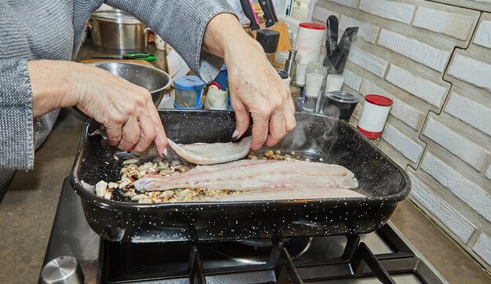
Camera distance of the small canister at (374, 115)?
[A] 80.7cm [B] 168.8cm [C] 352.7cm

[A]

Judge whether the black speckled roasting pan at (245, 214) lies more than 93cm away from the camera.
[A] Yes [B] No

[B]

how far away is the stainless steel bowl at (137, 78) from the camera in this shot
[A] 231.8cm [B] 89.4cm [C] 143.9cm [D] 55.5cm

[B]

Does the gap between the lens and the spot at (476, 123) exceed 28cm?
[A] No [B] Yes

[B]

